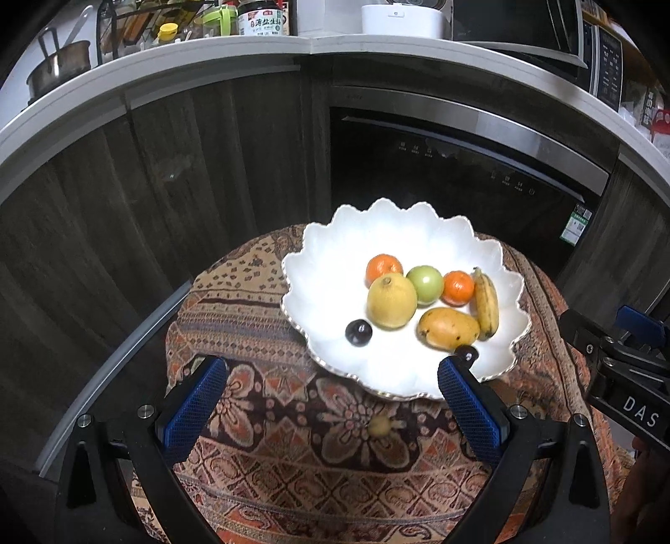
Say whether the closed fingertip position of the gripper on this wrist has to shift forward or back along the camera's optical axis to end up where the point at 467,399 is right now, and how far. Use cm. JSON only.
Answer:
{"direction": "back", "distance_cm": 5.3}

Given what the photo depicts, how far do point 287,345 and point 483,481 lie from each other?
26.3 cm

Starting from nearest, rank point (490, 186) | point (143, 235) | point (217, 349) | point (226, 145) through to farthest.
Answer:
1. point (217, 349)
2. point (143, 235)
3. point (226, 145)
4. point (490, 186)

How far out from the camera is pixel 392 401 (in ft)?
0.78

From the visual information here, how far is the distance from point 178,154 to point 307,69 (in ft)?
1.11

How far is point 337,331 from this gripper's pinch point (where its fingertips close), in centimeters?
15.1

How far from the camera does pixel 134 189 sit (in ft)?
0.85

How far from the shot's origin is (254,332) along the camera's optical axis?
29.3 centimetres

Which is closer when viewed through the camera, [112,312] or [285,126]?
[112,312]

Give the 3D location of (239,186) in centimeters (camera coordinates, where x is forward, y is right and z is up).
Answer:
(43.2, -17.0, 18.2)

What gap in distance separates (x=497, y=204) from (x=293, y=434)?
51.2 cm

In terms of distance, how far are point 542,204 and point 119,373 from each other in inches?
32.87

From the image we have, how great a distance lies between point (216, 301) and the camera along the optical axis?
1.068 ft

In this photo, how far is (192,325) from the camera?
0.972 feet

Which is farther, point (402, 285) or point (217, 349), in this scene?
point (217, 349)

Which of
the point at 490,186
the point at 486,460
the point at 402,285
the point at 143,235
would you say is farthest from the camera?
the point at 490,186

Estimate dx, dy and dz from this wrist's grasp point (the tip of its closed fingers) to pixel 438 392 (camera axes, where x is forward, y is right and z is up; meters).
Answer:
(0.057, 0.089, -0.055)

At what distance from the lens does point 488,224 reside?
45.6cm

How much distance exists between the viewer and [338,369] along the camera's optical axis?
0.20m

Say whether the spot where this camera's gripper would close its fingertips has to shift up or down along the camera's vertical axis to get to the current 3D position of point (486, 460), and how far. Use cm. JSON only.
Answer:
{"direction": "down", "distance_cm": 2.2}

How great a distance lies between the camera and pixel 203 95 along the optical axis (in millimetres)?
274

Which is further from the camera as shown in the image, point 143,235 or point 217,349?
point 143,235

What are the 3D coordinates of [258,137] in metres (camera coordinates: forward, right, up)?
(0.414, -0.137, 0.275)

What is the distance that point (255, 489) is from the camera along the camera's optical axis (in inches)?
6.79

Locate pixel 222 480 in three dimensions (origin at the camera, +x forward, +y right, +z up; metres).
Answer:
(0.172, -0.102, -0.183)

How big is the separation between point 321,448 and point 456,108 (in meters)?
0.53

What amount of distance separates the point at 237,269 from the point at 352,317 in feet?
0.61
